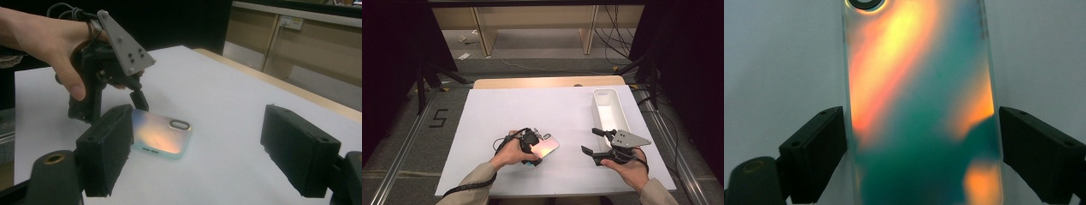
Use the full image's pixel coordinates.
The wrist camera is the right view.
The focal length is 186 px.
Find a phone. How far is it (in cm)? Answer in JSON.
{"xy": [920, 106], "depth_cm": 8.6}
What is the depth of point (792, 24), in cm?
10.7
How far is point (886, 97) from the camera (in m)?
0.09
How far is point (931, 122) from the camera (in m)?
0.09
